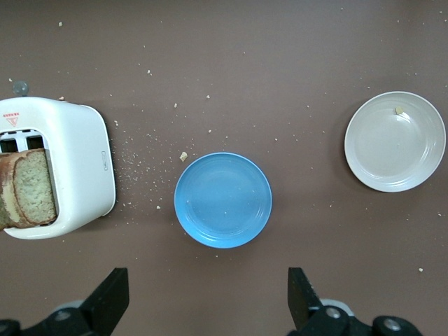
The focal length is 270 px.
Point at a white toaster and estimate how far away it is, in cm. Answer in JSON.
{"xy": [71, 131], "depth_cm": 42.9}
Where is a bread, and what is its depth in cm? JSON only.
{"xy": [26, 201], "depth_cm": 36.2}
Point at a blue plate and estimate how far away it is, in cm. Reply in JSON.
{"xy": [222, 195], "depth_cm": 56.5}
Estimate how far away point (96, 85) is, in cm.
55.0
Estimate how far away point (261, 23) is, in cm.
53.1
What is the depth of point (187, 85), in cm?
54.7
